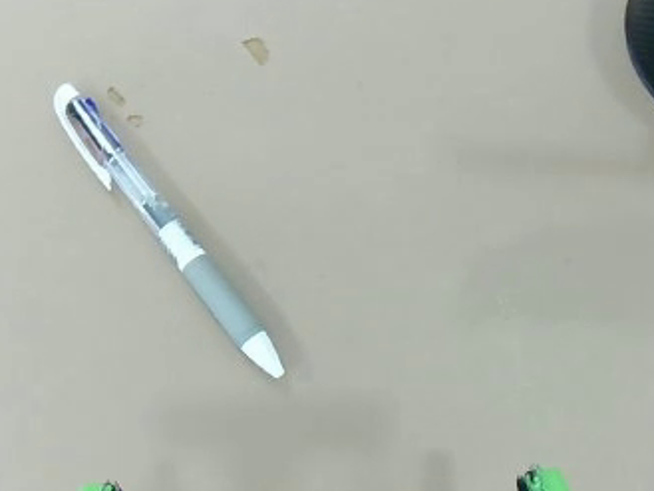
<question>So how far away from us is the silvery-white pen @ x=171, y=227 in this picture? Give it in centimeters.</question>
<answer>25.1</answer>
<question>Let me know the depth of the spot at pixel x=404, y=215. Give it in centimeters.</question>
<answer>25.2</answer>
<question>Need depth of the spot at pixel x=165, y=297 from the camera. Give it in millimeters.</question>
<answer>255</answer>
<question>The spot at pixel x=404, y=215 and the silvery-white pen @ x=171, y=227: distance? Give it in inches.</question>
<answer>3.2</answer>
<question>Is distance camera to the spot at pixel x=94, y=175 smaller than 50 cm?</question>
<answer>Yes.</answer>
